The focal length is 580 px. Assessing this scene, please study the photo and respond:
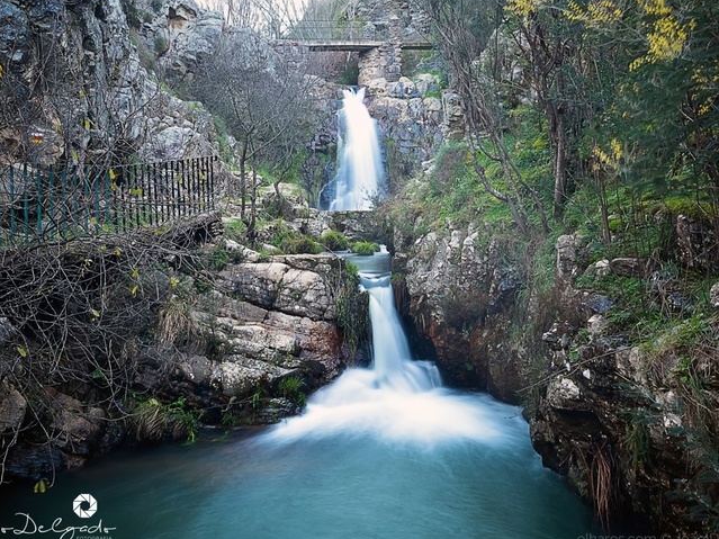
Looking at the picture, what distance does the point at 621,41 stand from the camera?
5.14 m

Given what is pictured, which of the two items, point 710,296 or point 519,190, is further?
point 519,190

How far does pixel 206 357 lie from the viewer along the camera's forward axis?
879 centimetres

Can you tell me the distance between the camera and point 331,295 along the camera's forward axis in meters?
9.85

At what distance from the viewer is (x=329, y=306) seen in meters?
9.75

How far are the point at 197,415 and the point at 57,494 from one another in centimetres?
212

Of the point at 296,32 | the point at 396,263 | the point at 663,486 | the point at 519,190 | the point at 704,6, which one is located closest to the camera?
the point at 704,6

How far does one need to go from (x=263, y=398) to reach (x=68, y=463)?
2.76m

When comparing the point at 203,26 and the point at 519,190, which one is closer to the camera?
the point at 519,190

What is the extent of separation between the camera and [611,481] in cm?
596

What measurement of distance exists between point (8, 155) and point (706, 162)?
28.3ft

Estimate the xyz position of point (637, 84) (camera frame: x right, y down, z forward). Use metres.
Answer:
(2.31, -1.54, 4.89)

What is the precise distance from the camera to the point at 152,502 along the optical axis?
6808mm

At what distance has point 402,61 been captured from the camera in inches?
960

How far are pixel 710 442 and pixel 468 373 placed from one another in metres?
5.70

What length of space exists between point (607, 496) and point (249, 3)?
25.7 m

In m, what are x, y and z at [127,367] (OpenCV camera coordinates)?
(-3.21, 1.35, 7.96)

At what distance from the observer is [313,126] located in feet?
68.2

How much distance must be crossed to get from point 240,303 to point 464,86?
518cm

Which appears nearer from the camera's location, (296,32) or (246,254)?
(246,254)

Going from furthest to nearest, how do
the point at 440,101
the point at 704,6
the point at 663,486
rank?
the point at 440,101
the point at 663,486
the point at 704,6

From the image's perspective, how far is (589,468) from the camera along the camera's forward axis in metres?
6.17

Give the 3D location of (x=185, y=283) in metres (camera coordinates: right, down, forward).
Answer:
(-2.83, 0.22, 9.35)
